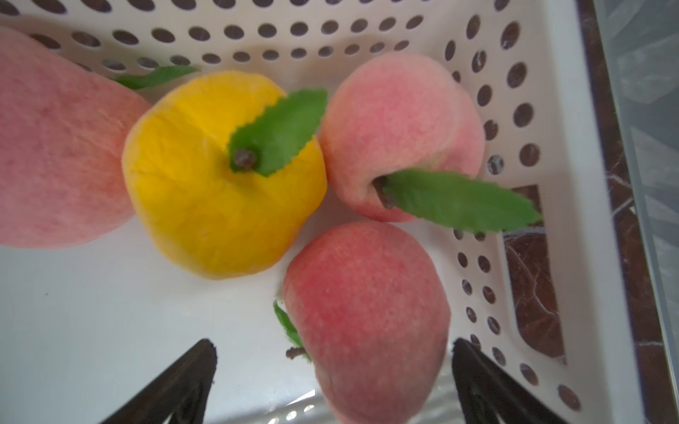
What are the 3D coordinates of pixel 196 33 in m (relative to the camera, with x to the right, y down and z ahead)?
(-0.059, -0.074, 0.105)

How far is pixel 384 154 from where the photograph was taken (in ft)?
0.292

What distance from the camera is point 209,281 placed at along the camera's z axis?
134 mm

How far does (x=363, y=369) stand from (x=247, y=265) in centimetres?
5.5

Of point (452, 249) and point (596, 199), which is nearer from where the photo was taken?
point (596, 199)

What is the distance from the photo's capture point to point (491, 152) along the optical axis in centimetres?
10.9

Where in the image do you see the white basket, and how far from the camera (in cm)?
(257, 32), 11.0 cm

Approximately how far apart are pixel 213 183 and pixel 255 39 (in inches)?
2.98

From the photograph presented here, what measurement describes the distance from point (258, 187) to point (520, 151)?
105 mm

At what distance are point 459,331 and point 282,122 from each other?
154 mm

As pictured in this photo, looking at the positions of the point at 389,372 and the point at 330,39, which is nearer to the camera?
the point at 389,372

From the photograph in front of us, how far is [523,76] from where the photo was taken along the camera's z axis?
92mm

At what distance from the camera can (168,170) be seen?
0.078m

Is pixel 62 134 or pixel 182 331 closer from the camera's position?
pixel 62 134

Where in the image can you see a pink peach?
[366, 311]

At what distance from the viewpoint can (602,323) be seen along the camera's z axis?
0.268 feet

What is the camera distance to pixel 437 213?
0.277ft

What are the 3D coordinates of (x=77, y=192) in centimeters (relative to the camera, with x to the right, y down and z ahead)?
(-9.0, -0.7, 8.5)

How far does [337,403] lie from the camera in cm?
8.5
